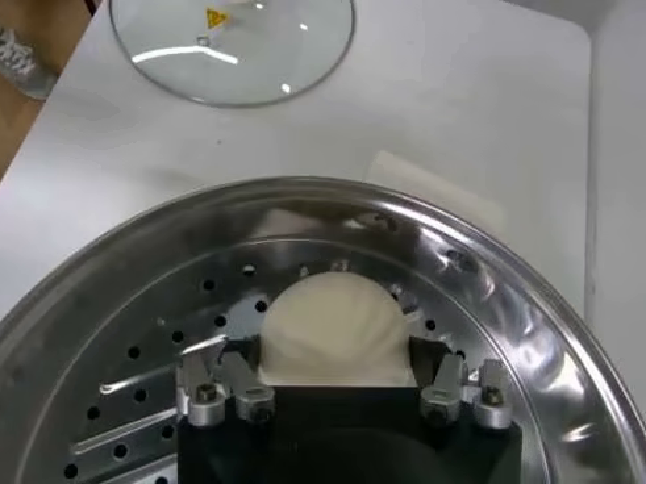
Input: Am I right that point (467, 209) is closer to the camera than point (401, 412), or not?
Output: no
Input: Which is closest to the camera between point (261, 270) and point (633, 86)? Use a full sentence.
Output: Between point (261, 270) and point (633, 86), the lens is nearest to point (261, 270).
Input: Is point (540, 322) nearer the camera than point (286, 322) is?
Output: yes
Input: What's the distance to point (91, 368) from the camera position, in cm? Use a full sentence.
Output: From the lens, point (91, 368) is about 22.6 centimetres away.
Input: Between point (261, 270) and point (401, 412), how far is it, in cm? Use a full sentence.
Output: The distance from point (401, 412) to point (261, 270) is 13.3 centimetres.
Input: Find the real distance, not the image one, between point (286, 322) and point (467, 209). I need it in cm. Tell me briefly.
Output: Straight-line distance, point (286, 322) to point (467, 209): 30.1 centimetres.
